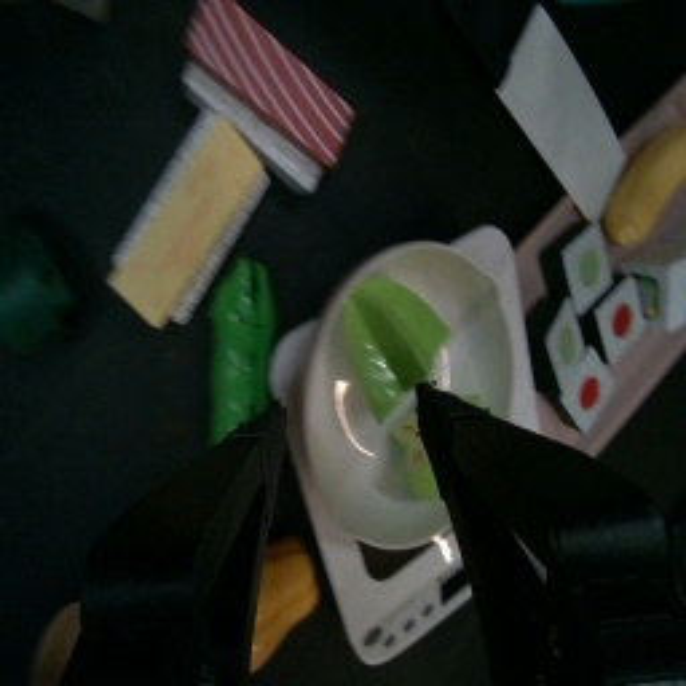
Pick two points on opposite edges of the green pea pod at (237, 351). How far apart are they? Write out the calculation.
True size ≈ 2.8 cm
Edge pixels: (213, 351), (269, 351)
Apparent size = 269 − 213 = 56 px
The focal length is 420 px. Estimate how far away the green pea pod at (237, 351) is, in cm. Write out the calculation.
Distance = focal length × true size / apparent size = 420 × 2.8 / 56 = 21.0 cm
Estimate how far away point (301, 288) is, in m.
0.240
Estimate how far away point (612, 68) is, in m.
0.284
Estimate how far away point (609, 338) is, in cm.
29.3
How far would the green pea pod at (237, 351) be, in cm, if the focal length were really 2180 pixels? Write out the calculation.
Distance = focal length × true size / apparent size = 2180 × 2.8 / 56 = 109.0 cm
